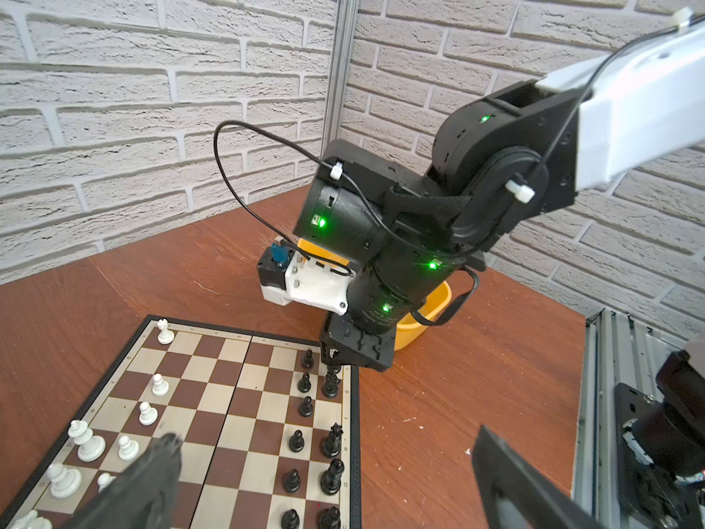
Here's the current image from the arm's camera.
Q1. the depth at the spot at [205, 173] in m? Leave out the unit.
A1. 0.597

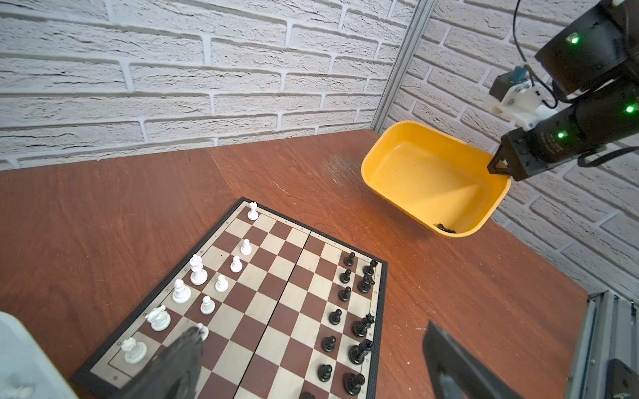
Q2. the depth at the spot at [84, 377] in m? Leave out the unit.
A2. 0.213

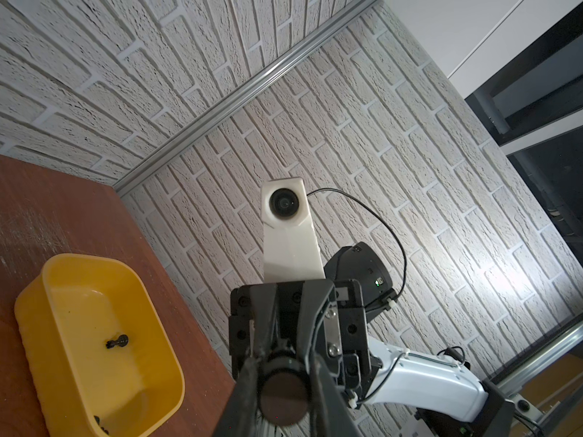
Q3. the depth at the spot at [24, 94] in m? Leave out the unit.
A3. 0.387

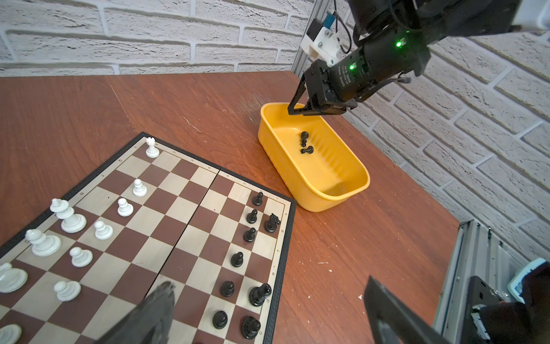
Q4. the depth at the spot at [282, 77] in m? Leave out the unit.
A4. 0.700

